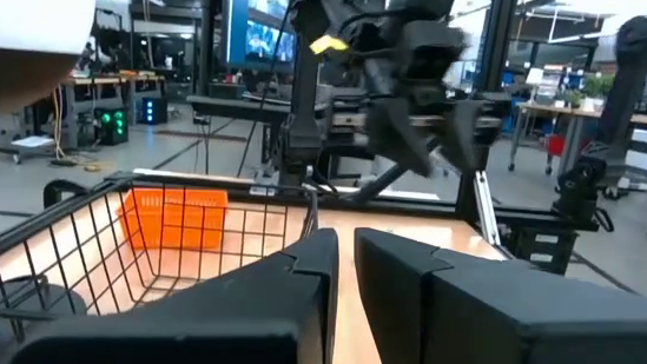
- I need the depth offset of pixel (218,33) relative to pixel (395,356), please.
A) 2.45 m
B) 1.38 m
C) 4.38 m
- B
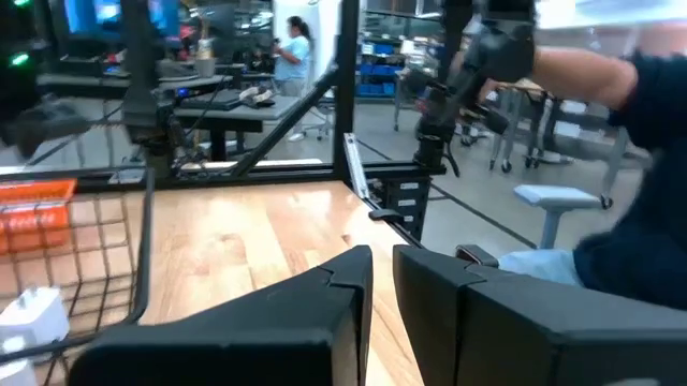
- I need the depth offset of pixel (547,165) relative to pixel (354,72), please.
A) 3.44 m
B) 5.26 m
- A
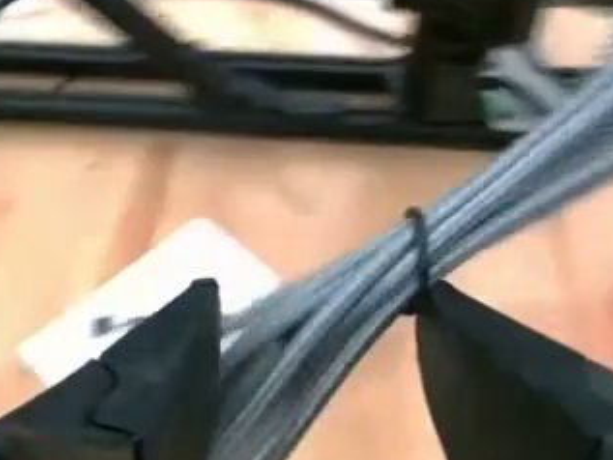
- I need the depth offset of pixel (165,192) relative to pixel (194,308), please.
A) 0.60 m
B) 0.30 m
- B
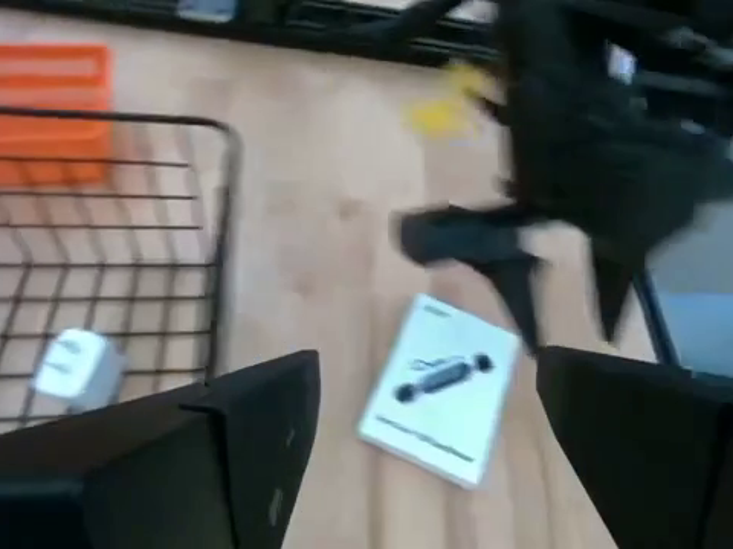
- I need the depth offset of pixel (122,73) relative to pixel (498,354), please.
A) 0.13 m
B) 0.09 m
- A
